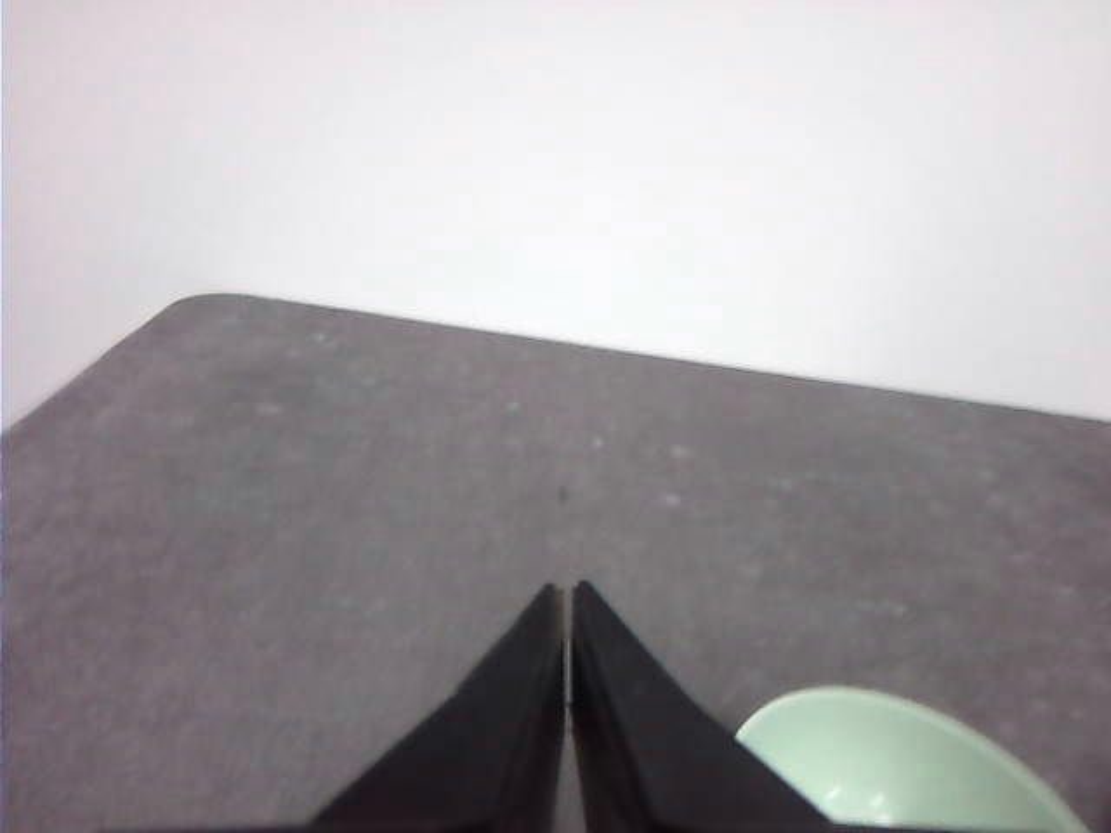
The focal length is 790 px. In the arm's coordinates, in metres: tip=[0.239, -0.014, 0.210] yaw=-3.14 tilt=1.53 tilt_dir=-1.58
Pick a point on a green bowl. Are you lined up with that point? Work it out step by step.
Green bowl: pixel (877, 759)
Spot straight below the gripper: below the picture
Offset right in the picture ≈ 0.152 m
Offset up in the picture ≈ 0.146 m
Picture right, in the arm's axes = (cos(yaw), sin(yaw)) = (cos(-3.14), sin(-3.14)) = (-1.000, -0.002)
Picture up, in the arm's axes = (-sin(yaw), cos(yaw)) = (0.002, -1.000)
Move = offset right · picture right + offset up · picture up = 0.152 · (-1.000, -0.002) + 0.146 · (0.002, -1.000) = (-0.152, -0.146) m
New position = tip + move = (0.239, -0.014) + (-0.152, -0.146) = (0.087, -0.160) m
Distance to move = √((-0.152)² + (-0.146)²) = 0.211 m
Lined up (within 0.02 m)? 0.211 ≥ 0.02, so no
